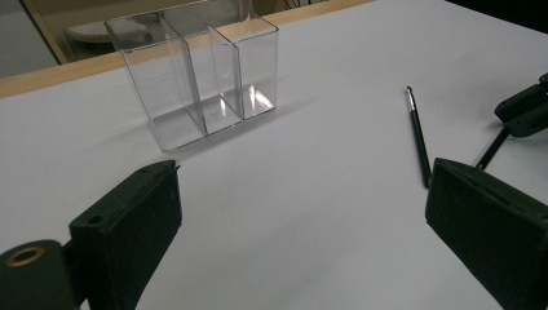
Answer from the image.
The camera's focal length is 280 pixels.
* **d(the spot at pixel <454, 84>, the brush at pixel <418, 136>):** 131 mm
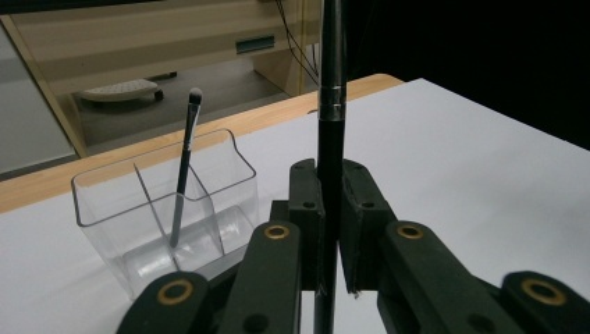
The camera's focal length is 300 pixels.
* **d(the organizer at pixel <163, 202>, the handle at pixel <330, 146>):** 163 mm
